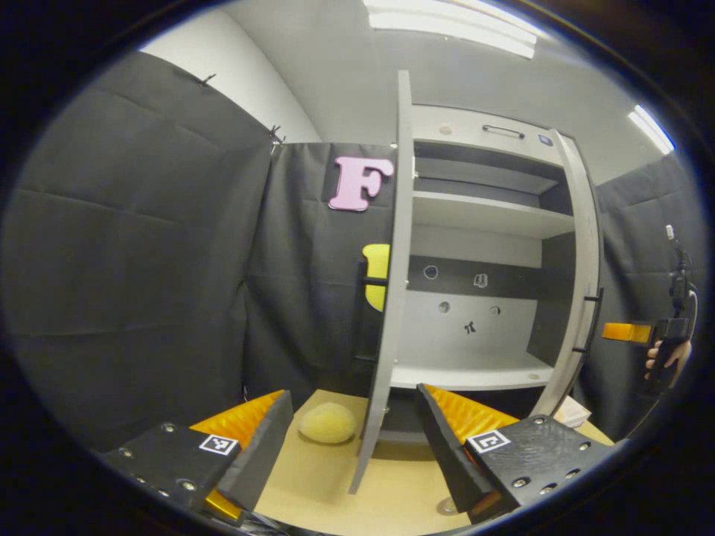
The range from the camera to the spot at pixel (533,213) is 457 mm.
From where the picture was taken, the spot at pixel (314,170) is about 1193 mm away.
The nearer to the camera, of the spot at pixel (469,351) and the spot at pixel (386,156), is the spot at pixel (469,351).
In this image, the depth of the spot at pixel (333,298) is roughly 1098 mm.
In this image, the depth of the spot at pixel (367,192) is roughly 1175 mm.
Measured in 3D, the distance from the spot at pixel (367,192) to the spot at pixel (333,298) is 635 mm.
